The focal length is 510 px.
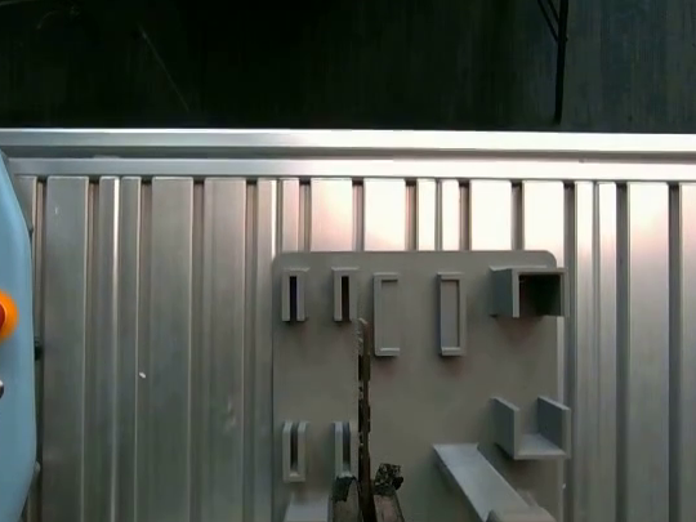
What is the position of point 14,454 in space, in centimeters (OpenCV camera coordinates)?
(-22.5, 13.0, 32.8)

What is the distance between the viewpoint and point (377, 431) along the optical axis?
0.365 m

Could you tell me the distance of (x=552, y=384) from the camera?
0.370m

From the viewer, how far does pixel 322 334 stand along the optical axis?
1.204 feet

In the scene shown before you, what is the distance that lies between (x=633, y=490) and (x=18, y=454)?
43.8cm

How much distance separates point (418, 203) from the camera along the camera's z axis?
382 mm

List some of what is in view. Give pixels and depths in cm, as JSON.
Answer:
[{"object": "grey slotted holder plate", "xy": [435, 396], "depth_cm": 36.7}]

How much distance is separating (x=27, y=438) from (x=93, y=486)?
2.46 inches

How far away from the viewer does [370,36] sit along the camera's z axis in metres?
1.209

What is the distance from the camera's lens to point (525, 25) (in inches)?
48.38

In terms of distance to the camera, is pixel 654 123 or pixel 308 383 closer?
pixel 308 383

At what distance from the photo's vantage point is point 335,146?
1.244 ft

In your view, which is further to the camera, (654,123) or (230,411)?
(654,123)

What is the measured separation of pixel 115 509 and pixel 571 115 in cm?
121.5

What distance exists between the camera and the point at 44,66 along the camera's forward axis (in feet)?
3.847

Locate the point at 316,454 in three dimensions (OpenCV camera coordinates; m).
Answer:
(-0.023, 0.139, 0.361)

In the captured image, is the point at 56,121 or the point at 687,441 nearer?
the point at 687,441

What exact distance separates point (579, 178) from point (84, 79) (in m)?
1.168
